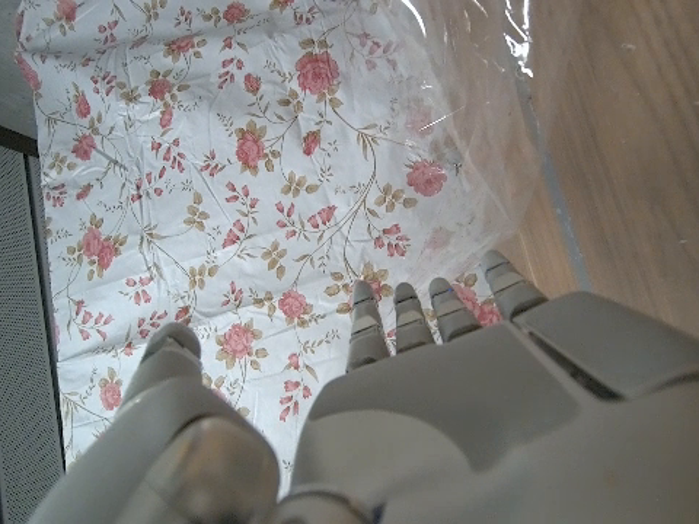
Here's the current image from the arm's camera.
**which is nearer, pixel 324,176 or pixel 679,239
(A) pixel 679,239
(B) pixel 324,176**
A

**Identify the one closer to the camera: pixel 44,296 or pixel 99,37.
(A) pixel 44,296
(B) pixel 99,37**
B

**does the camera sit more than 8 cm from pixel 661,41
(A) No
(B) Yes**
B

**Can you tell how far pixel 57,460 is from the camera?
(A) 64.5 cm
(B) 34.0 cm
(C) 231.8 cm
(D) 122.3 cm**
D

**Find the depth of pixel 6,347.
(A) 117.9 cm
(B) 197.1 cm**
A

**Say how far pixel 57,460 is from pixel 661,41.
(A) 178.5 cm
(B) 270.4 cm**
A

